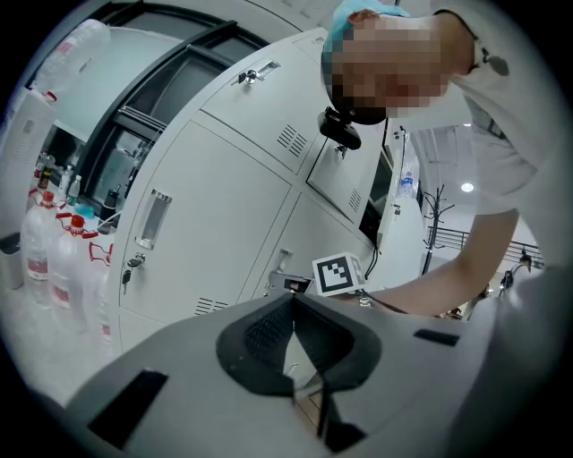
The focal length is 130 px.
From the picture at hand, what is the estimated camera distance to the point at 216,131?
21.1cm

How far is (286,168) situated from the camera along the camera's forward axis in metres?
0.300

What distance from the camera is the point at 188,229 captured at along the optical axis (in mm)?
218

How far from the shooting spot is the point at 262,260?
0.305m

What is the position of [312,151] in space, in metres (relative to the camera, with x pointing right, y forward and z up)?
(0.062, 0.328, 0.207)

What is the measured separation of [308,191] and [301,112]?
220mm

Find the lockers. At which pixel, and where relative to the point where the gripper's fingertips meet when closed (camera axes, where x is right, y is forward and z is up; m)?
(205, 224), offset (-0.165, 0.123, 0.062)

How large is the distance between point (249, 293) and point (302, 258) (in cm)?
16.3

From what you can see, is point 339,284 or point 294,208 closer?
point 339,284

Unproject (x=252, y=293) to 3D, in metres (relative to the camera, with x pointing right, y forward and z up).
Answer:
(-0.088, 0.302, -0.155)

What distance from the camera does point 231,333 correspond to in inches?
2.00

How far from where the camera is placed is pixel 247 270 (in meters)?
0.289

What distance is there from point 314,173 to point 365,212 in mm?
417

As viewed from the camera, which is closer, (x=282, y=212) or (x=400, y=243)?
(x=282, y=212)

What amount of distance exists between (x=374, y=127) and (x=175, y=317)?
3.163 ft

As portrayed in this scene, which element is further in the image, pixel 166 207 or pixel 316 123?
pixel 316 123

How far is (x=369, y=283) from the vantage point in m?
0.611

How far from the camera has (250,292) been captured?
300 millimetres
